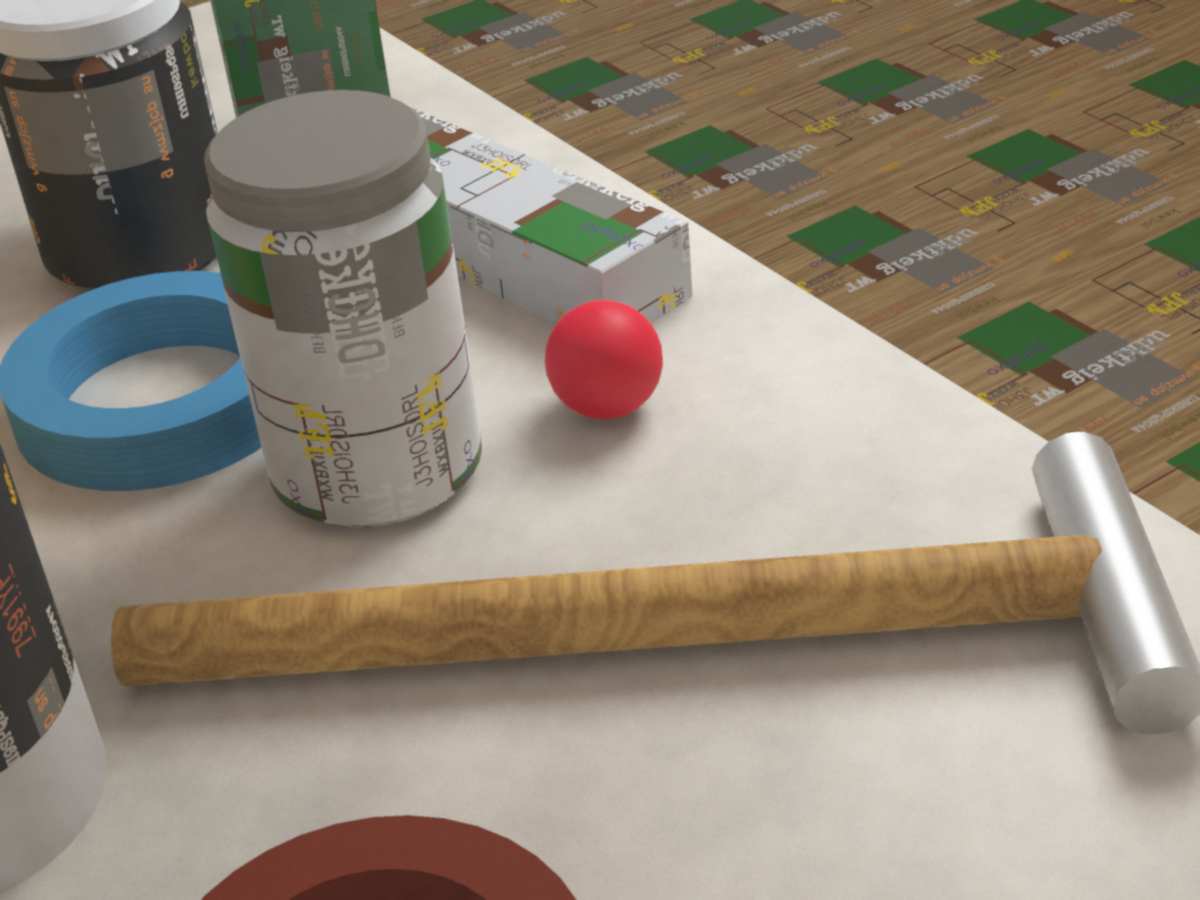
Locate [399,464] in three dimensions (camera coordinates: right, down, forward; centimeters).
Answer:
(-6.7, 0.5, 61.0)

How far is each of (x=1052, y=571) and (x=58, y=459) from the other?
34.8 centimetres

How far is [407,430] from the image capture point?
604 mm

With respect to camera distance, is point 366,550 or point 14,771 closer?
point 14,771

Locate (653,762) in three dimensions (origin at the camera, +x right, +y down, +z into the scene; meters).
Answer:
(0.015, 0.091, 0.532)

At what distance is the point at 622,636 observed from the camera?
0.56 m

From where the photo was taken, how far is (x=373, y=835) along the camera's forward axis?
0.49m

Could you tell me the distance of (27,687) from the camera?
49.3 centimetres

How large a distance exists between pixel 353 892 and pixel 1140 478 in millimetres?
1308

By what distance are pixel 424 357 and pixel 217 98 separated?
37.5cm

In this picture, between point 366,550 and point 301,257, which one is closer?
point 301,257

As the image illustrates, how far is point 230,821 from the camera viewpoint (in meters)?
0.53

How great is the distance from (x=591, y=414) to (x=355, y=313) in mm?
115

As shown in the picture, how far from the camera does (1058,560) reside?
55.1 cm

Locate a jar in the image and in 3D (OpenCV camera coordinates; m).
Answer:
(345, 305), at (-0.079, -0.045, 0.570)

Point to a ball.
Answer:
(603, 359)

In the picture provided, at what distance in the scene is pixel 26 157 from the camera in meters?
0.73

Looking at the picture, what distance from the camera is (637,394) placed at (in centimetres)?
65.0

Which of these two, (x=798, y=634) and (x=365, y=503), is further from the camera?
(x=365, y=503)
